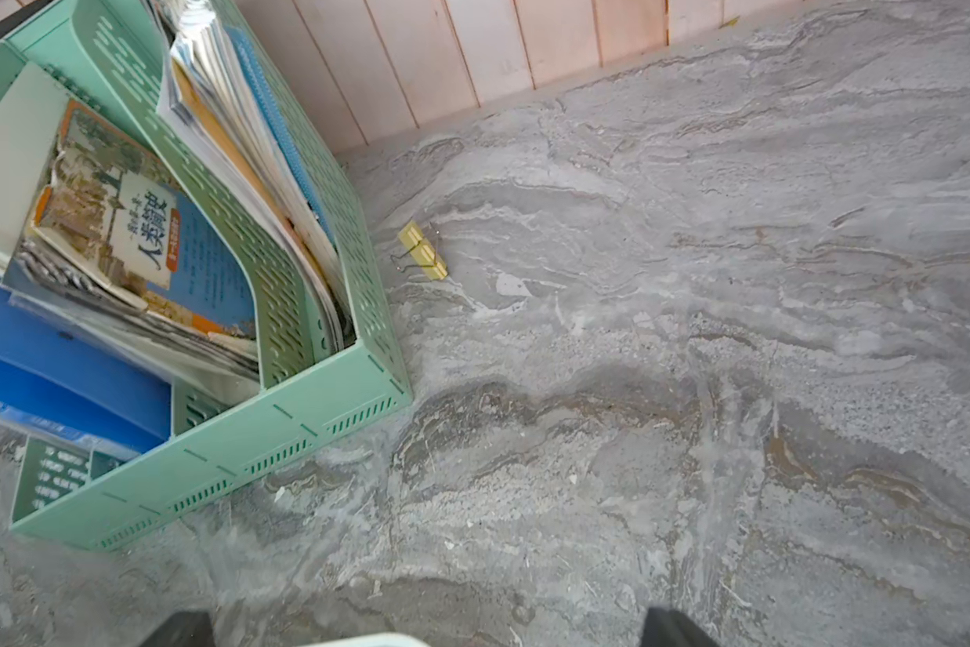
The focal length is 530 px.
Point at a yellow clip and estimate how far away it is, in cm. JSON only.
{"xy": [410, 234], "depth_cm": 45.4}
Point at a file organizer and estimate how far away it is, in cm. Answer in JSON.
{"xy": [87, 35], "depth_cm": 35.0}
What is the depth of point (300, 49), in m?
0.572
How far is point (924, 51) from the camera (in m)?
0.408
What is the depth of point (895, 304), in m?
0.330
